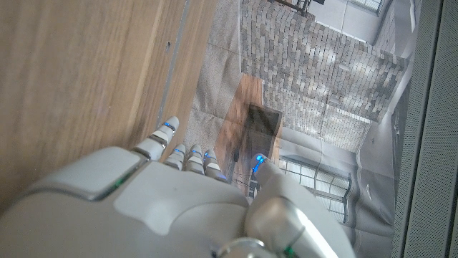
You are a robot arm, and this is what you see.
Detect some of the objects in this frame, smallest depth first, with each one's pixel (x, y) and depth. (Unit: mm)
- wooden cabinet: [78, 78]; 99 mm
- window: [330, 190]; 584 mm

